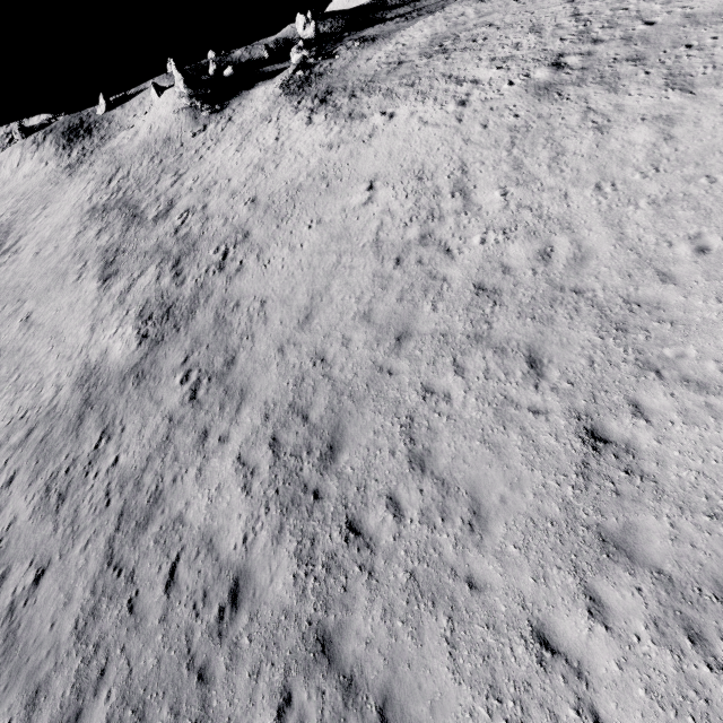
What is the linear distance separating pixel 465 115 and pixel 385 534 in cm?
2051

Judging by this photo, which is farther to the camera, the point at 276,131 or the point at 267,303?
the point at 276,131

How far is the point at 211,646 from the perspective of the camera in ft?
25.3

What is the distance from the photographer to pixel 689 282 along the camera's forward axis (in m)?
9.19

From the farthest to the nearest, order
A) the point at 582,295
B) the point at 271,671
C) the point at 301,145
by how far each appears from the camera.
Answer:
1. the point at 301,145
2. the point at 582,295
3. the point at 271,671

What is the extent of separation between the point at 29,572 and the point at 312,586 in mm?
9027

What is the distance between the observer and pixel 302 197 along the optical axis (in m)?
20.2

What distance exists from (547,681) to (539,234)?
1184cm

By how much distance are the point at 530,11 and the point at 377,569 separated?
112 feet

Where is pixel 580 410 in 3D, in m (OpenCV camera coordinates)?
(5.07, 1.14, 8.39)

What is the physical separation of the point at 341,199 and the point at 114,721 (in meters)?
19.6

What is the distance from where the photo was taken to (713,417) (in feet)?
23.9

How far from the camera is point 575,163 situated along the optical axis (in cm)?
1353

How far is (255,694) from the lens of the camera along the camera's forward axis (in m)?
6.89

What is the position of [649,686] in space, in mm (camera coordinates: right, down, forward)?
(4278, 4833, 5379)

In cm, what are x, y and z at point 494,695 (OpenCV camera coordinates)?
(216, 543, 588)

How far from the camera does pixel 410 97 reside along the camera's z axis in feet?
75.5

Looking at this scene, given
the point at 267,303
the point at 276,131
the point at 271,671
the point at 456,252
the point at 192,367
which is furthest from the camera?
the point at 276,131

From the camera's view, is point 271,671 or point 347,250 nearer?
point 271,671

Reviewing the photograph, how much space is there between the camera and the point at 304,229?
18.0m

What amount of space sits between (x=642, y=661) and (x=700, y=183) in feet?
41.3

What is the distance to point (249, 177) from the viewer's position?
2475 centimetres
